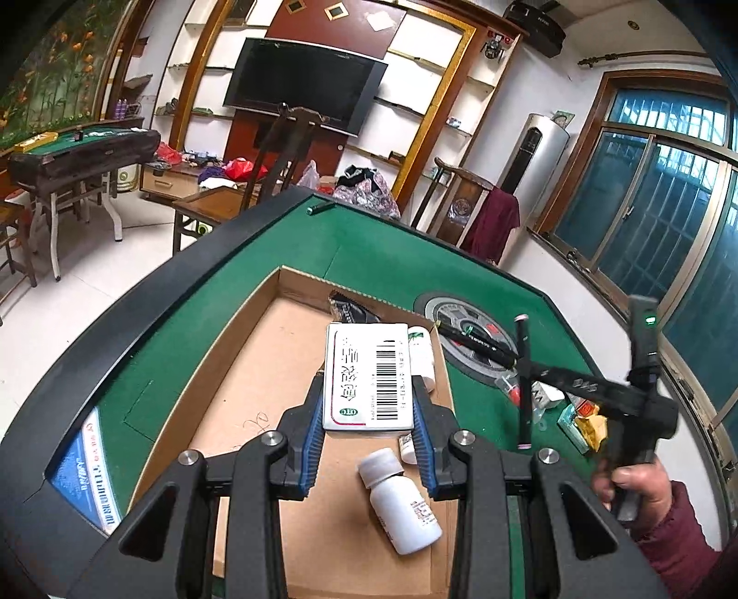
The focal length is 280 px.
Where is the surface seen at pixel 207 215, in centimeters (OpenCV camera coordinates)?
(-67.0, -39.0, 100.3)

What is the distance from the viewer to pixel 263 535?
0.137 feet

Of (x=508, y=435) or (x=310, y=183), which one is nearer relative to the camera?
(x=508, y=435)

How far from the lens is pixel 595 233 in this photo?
1.387 metres

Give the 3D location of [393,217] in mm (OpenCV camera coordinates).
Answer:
(195, -697, 2076)

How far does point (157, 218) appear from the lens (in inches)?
65.62

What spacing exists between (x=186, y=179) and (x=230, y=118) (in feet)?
2.268

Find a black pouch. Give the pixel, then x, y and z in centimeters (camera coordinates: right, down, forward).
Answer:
(352,311), at (-1.6, 0.3, 29.5)

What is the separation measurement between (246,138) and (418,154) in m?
1.473

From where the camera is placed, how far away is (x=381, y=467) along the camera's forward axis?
17.2 cm

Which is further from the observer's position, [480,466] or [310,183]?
[310,183]

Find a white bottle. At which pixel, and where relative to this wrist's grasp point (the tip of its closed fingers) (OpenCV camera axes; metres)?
[398, 507], offset (0.020, 0.093, 0.019)

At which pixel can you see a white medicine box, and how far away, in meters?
(366,375), 0.102 meters

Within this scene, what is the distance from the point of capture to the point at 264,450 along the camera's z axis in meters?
0.069

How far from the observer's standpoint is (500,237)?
4.200ft

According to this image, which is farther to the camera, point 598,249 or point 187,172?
point 187,172

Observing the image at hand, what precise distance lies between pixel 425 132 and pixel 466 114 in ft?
1.232

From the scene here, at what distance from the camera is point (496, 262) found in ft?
4.446

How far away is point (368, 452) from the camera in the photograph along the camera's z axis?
0.206 meters

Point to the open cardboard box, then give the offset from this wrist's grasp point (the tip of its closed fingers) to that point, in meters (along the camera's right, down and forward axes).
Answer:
(240, 350), offset (-0.117, 0.004, 0.110)

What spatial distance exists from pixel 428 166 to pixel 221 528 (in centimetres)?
239.0
